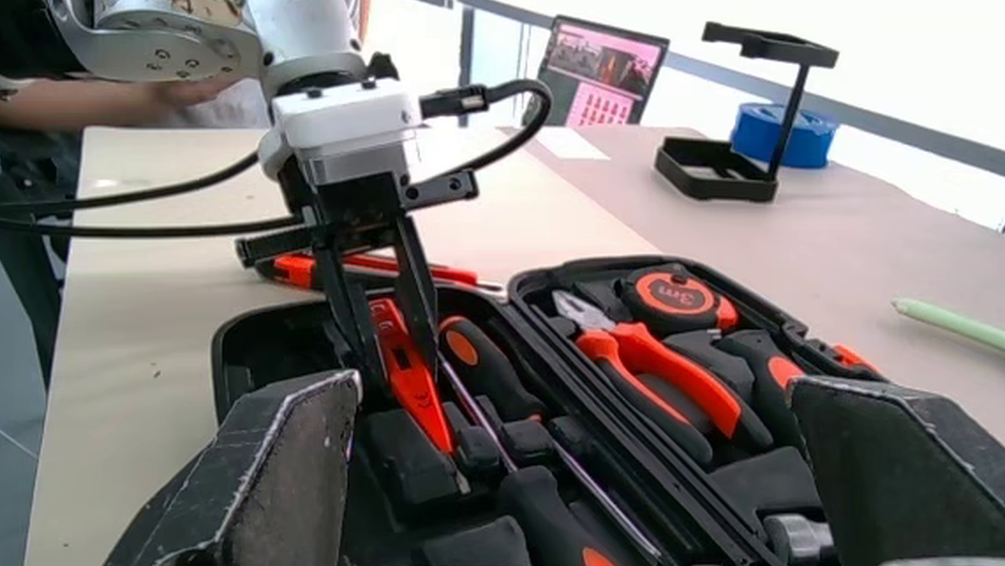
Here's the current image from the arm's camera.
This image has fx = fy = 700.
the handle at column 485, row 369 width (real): 2 centimetres
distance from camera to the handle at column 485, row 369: 32 centimetres
